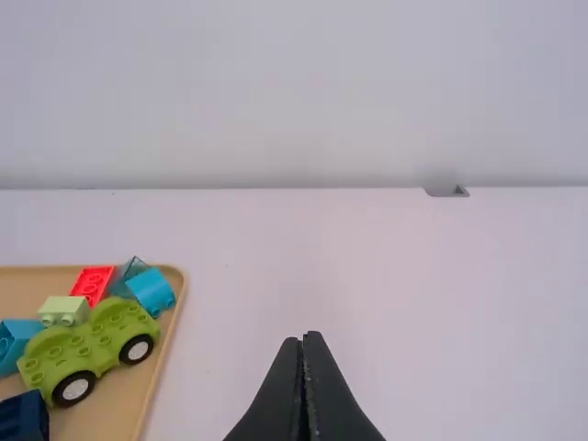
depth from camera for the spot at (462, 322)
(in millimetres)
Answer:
344 millimetres.
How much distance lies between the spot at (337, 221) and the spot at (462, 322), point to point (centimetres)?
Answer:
20.3 centimetres.
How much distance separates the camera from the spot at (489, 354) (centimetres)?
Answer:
31.4 centimetres.
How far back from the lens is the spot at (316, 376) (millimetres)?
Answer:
69 millimetres.
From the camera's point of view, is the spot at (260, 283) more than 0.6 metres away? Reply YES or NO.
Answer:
NO.
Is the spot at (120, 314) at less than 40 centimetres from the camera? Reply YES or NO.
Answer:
YES.
